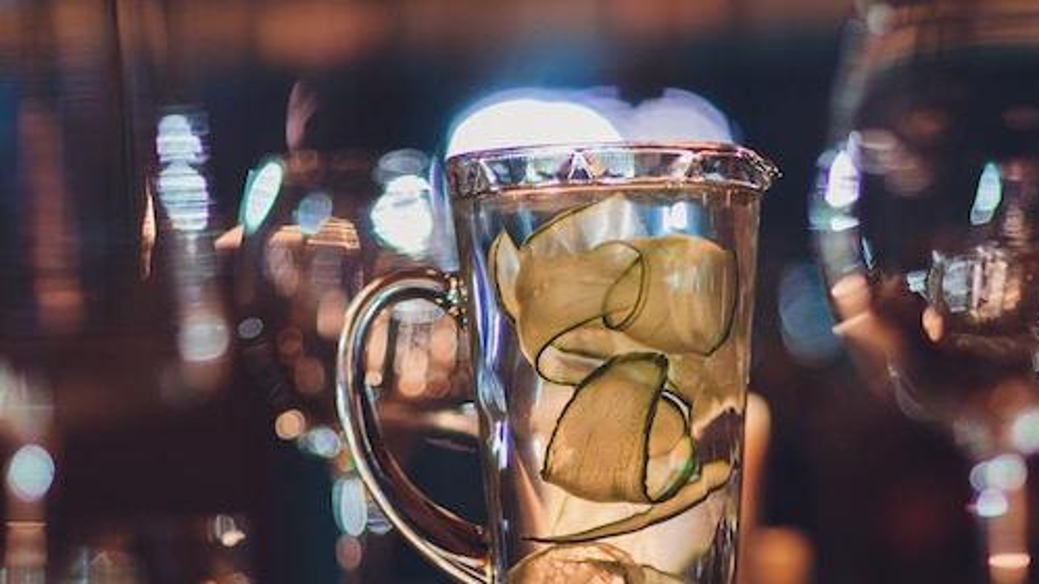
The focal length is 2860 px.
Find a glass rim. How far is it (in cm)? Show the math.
Location: (608, 165)
Edge pixels: (445, 169), (775, 165)
Span in pixels = √((775 - 445)² + (169 - 165)²) = 330 px
Real span ≈ 7.7 cm
Depth = focal length × real span / span in pixels = 2860 × 7.7 / 330 = 66.7 cm
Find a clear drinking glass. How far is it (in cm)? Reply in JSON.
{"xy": [595, 432], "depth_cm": 65.9}
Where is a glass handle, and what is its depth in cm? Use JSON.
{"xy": [370, 441], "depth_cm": 69.9}
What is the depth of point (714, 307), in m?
0.676
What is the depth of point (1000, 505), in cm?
92.5
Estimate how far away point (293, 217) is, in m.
1.031
